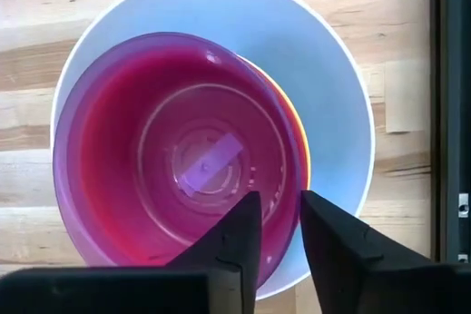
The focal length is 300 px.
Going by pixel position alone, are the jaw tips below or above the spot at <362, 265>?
above
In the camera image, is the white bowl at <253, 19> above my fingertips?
yes
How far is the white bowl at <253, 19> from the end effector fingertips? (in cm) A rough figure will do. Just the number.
9
